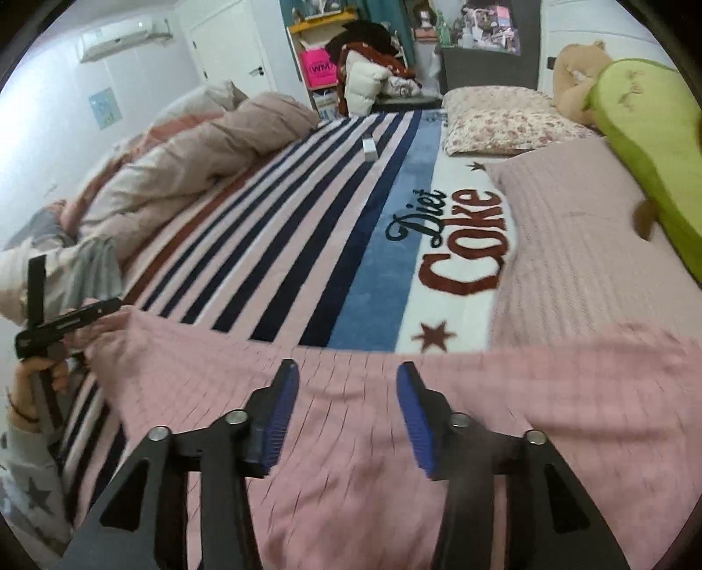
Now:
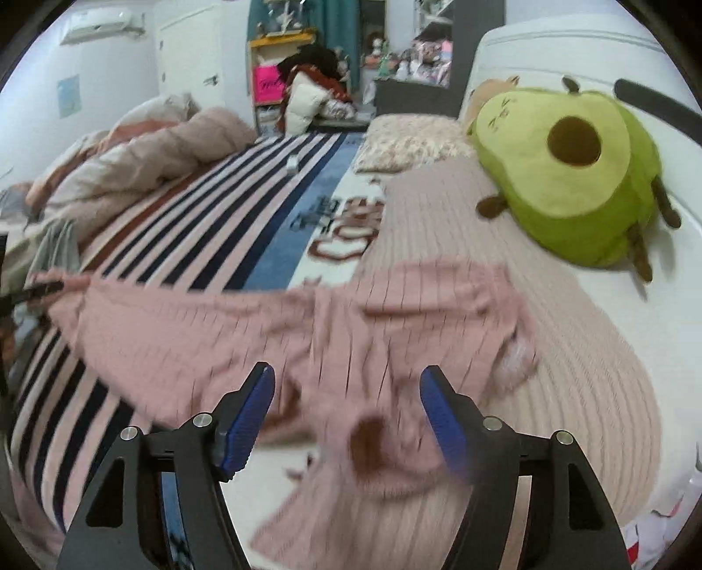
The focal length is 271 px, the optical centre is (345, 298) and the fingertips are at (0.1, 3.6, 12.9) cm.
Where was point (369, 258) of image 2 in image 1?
[512, 292]
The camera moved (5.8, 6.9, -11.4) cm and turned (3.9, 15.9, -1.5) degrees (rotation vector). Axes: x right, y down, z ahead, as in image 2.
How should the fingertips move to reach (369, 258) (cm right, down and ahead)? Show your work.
In image 1: (512, 292)
Lens distortion: noticeable, but triangulation still works here
With the camera's turn undone = (512, 292) rotated by (-3.9, -15.9, 1.5) degrees = (421, 313)
Disparity in y = 313 - 258 = 55 px
Pixels from centre = 313 - 298 = 15 px
Depth = (focal length * move down - pixels from centre * move ahead) / disparity = (271 * 6.9 - 15 * (-11.4)) / 55 = (1869.9 - (-171)) / 55 = 2040.9 / 55 = 37.1 cm
Right of the camera = (x - centre x) * depth / focal length = (369 - 345) * 37.1 / 271 = 3.3 cm
Down from the camera = (y - centre y) * depth / focal length = (258 - 298) * 37.1 / 271 = -5.5 cm
Offset = (right, down, depth) - fingertips = (3.3, -5.5, 37.1) - (0.1, 3.6, 12.9) = (3.2, -9.1, 24.2) cm
Between the fingers? no
